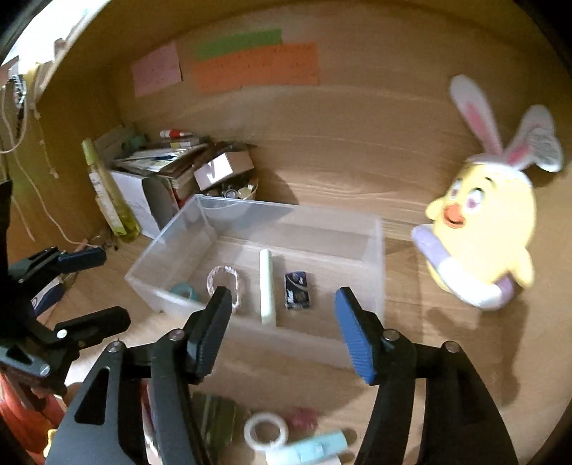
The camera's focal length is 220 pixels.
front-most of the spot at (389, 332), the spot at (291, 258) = The spot at (389, 332)
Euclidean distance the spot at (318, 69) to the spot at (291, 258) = 26.8cm
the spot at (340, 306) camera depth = 10.5cm
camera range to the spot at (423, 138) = 23.7cm
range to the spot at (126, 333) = 22.6cm
